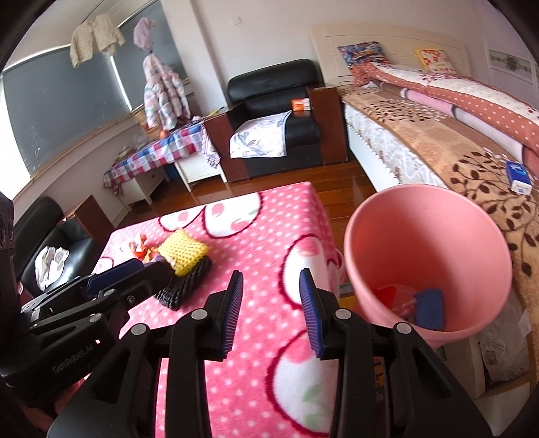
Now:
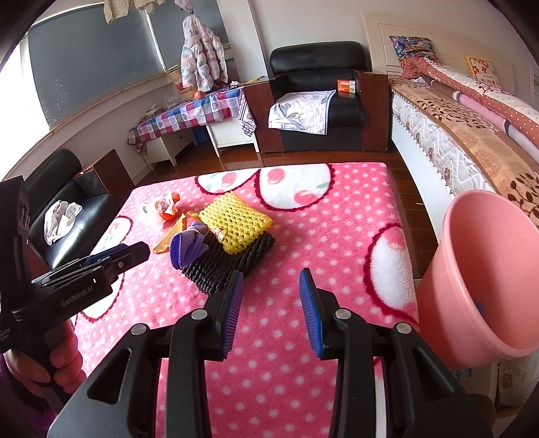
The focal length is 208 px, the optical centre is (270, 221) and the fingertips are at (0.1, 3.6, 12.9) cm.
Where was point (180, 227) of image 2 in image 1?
[147, 260]
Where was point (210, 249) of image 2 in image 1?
[168, 274]
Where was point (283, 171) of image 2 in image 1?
[223, 205]
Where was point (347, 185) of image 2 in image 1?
[272, 208]
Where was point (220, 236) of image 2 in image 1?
[172, 263]
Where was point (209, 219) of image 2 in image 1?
[165, 252]
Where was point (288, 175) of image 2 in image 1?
[227, 207]
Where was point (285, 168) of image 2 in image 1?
[225, 202]
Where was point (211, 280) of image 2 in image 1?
[169, 296]
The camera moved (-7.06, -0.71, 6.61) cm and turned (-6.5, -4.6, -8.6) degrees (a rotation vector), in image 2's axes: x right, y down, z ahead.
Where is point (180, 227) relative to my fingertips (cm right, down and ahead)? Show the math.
In image 1: (147, 260)
Lens distortion: too large to triangulate
Estimated depth ≈ 27.6 cm
Right of the camera ≈ -12.8 cm
Down from the camera ≈ 0.8 cm
Offset = (right, down, depth) - fingertips = (-12.8, 0.8, 27.6) - (0.1, 3.6, 12.9) = (-12.9, -2.8, 14.7) cm
Is that point where the fingertips would close? no
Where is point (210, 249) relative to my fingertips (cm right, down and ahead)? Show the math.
In image 1: (168, 274)
Lens distortion: too large to triangulate
Estimated depth ≈ 22.8 cm
Right of the camera ≈ -6.8 cm
Down from the camera ≈ 3.1 cm
Offset = (right, down, depth) - fingertips = (-6.8, 3.1, 22.8) - (0.1, 3.6, 12.9) = (-6.9, -0.5, 9.9) cm
Is that point where the fingertips would close? no
